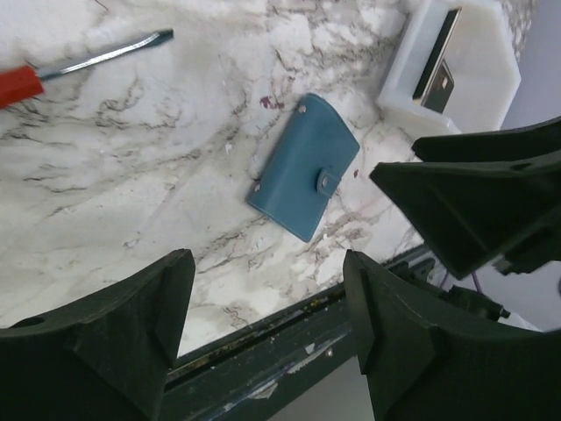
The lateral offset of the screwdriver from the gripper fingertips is 4.2 inches to the left.
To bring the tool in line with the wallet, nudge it right.
